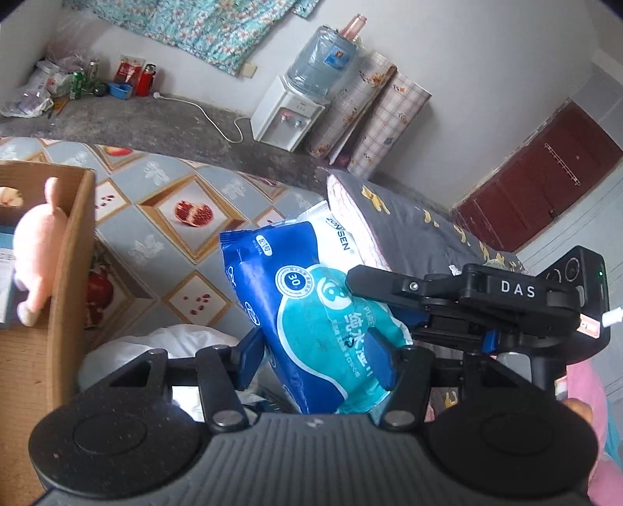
In camera coordinates, the surface at (324, 121) has a depth of 1.53 m.
The distance from the camera to the surface at (309, 39) comes out to 1.21 m.
From the look of it, the surface at (326, 37) is 1.08 m from the camera.
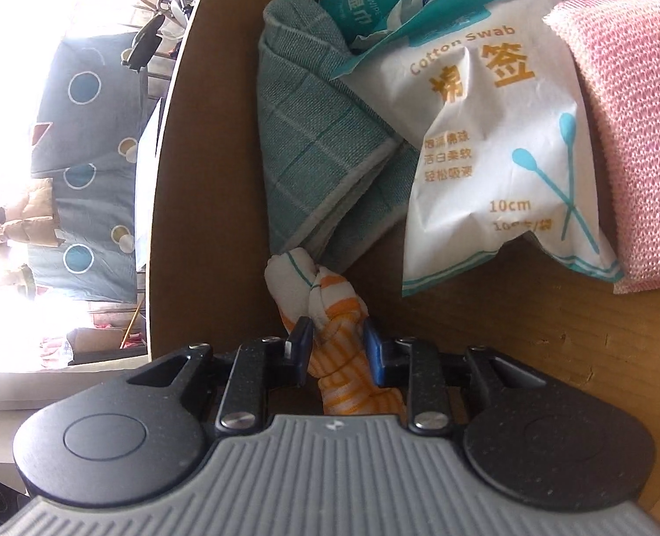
In camera coordinates, the surface at (465, 89) has a depth of 0.11 m.
The distance from the camera to the surface at (342, 337) comes out to 0.13 m.
From the look of it, the surface at (365, 96) is 0.15 m from the camera.
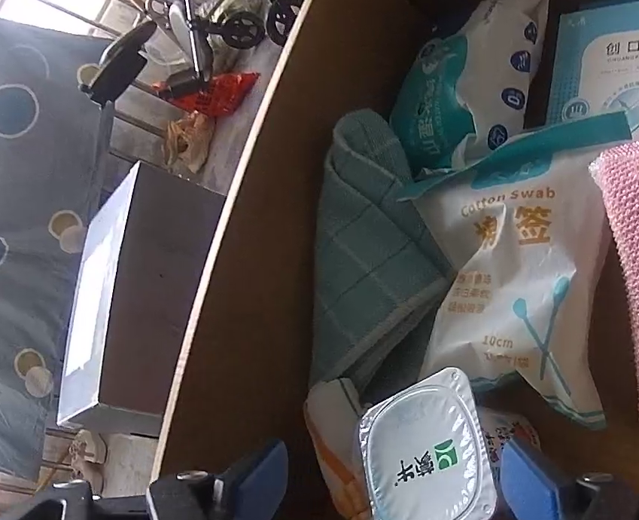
In camera coordinates, the surface at (28, 426) has a depth of 2.04 m.
The distance from the camera to the surface at (330, 338) comes out to 0.32 m.
From the look of it, the surface at (403, 129) is 0.33 m from the camera.
